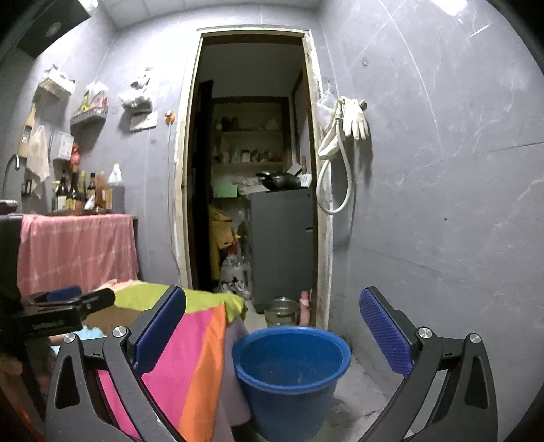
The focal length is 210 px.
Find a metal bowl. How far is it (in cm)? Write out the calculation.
Position in the image: (282, 310)
Edges: (264, 312), (299, 310)
Size in pixels = sqrt((299 - 264)^2 + (312 - 310)^2) = 35 px
Physical size ≈ 21.6 cm
Depth = focal length * physical size / size in pixels = 210 * 21.6 / 35 = 129.6 cm
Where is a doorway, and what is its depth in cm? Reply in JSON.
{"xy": [238, 115], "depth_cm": 219.3}
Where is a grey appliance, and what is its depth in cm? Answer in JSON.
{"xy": [280, 223], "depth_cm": 137.3}
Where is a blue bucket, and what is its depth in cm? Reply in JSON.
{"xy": [289, 370], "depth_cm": 51.8}
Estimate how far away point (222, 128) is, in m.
2.177
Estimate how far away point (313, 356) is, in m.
0.501
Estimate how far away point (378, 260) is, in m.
0.745
